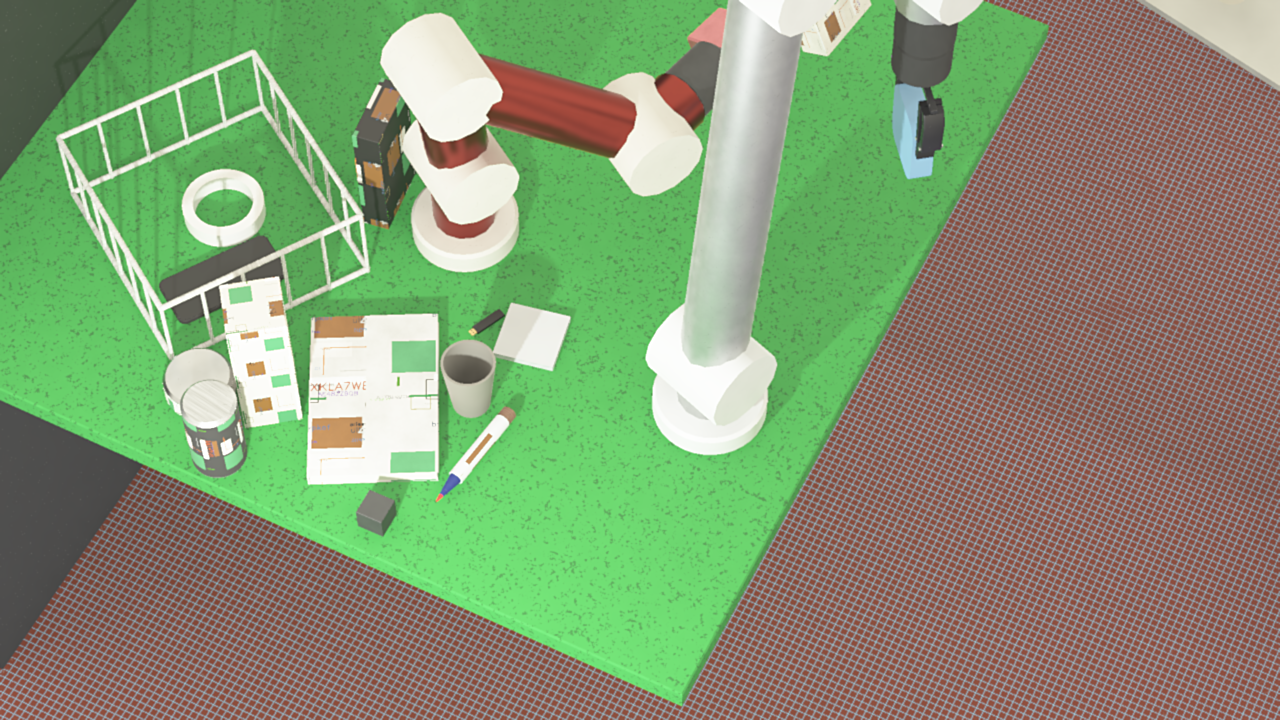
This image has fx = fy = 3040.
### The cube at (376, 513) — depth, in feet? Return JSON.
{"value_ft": 11.6}

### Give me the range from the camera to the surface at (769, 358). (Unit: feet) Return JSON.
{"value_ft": 11.6}

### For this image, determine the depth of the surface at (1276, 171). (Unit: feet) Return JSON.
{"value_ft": 16.2}

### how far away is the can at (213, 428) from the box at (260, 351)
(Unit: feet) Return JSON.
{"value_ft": 0.3}

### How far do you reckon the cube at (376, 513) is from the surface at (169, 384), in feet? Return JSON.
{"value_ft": 1.0}

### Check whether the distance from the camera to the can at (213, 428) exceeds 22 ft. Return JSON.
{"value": false}

